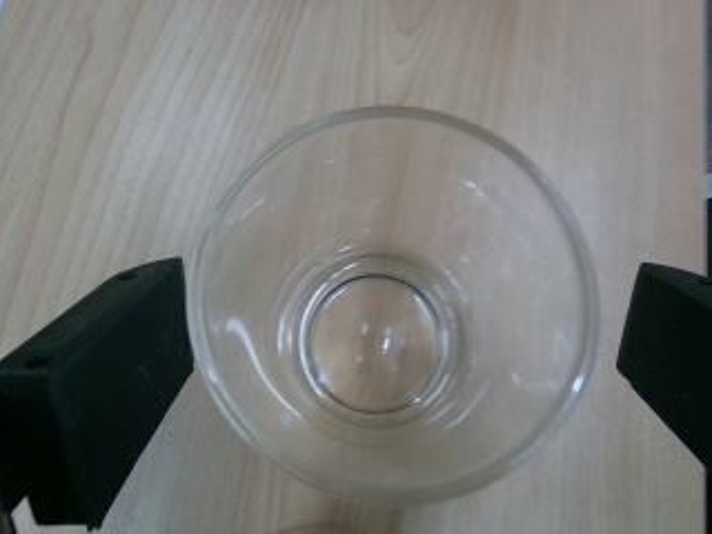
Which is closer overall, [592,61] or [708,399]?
[708,399]

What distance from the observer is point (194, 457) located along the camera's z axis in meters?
0.158

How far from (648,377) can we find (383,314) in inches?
3.66

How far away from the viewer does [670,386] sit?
3.29 inches

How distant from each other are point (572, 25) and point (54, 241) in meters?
0.227

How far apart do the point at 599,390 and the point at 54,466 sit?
0.525ft

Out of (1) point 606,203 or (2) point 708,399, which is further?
(1) point 606,203

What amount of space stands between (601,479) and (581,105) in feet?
0.463

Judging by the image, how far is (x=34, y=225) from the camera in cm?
17.9

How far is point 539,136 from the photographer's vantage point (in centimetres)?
19.1

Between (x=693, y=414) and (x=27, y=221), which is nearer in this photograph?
(x=693, y=414)

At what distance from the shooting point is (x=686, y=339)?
0.080 metres

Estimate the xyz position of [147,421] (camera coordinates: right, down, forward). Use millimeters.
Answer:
(-35, 26, 82)

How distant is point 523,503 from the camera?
0.506 ft

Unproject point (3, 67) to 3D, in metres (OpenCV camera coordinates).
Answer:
(-0.145, -0.082, 0.198)

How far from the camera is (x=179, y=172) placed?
0.186 metres

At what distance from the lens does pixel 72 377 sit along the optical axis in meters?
0.063
